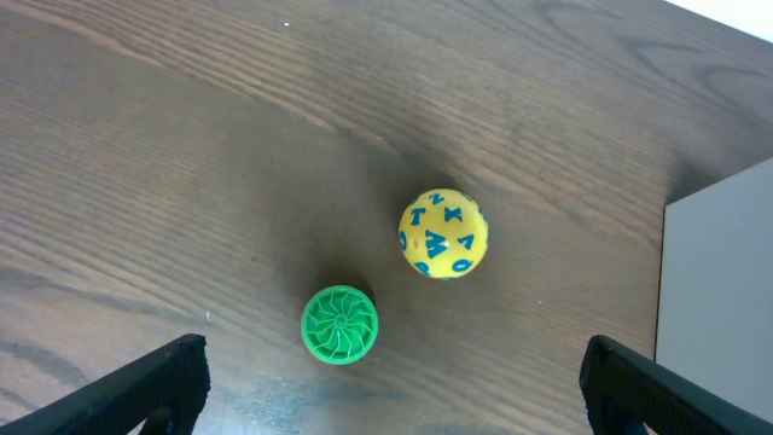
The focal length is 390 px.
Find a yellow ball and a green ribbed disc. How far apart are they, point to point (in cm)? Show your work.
Yellow ball: pixel (443, 224), depth ≈ 25.8 cm
Green ribbed disc: pixel (339, 320), depth ≈ 26.3 cm
Gap across the image ≈ 9.4 cm
Depth gap = 26.3 - 25.8 = 0.5 cm
Total distance = √(gap across the image² + depth gap²) = √(9.4² + 0.5²) = 9.4 cm
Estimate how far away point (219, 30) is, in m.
0.36
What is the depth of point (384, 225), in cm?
32.0
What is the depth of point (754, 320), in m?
0.25
